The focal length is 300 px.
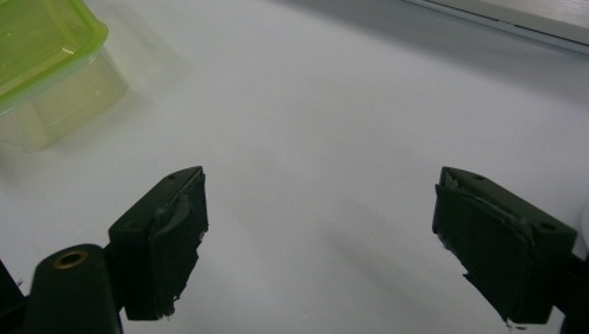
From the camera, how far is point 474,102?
0.601ft

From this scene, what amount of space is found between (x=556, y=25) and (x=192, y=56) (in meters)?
0.250

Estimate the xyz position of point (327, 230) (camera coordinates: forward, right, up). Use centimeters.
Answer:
(16.0, 1.8, -3.4)

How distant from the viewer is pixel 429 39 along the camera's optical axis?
0.695ft

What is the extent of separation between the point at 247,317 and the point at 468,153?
146 millimetres

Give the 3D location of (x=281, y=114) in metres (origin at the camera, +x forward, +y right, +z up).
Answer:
(0.201, -0.008, 0.034)

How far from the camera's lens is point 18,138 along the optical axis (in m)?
0.225

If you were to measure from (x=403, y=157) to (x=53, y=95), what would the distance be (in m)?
0.271

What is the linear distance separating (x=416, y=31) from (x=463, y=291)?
0.175 m

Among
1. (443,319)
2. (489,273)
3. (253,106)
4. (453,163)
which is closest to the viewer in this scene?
(489,273)

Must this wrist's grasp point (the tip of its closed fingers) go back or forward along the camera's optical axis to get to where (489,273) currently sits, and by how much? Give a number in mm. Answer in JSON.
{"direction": "back", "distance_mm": 39}

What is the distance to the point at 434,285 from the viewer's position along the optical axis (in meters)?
0.140

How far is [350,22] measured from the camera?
23.2 cm

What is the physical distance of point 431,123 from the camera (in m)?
0.181

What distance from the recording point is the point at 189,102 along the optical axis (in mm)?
218

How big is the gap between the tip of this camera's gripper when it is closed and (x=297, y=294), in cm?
6.6

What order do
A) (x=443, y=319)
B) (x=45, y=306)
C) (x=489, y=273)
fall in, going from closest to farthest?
(x=45, y=306) < (x=489, y=273) < (x=443, y=319)

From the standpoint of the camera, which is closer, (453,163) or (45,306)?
(45,306)

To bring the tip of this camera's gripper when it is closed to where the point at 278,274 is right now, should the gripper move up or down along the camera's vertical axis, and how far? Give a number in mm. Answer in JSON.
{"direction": "down", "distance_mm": 48}

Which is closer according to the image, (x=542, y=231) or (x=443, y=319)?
(x=542, y=231)

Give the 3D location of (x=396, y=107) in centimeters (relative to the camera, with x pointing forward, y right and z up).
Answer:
(19.0, 6.5, 3.7)

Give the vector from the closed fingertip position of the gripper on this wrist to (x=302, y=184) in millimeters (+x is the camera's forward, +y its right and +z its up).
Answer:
(63, -4, -4)

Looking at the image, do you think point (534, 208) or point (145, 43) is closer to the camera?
point (534, 208)

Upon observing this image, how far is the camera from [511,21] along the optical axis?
0.650 feet

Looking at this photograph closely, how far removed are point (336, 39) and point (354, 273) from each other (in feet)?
0.547

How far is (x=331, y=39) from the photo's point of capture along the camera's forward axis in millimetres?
227

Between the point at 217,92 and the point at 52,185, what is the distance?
127 mm
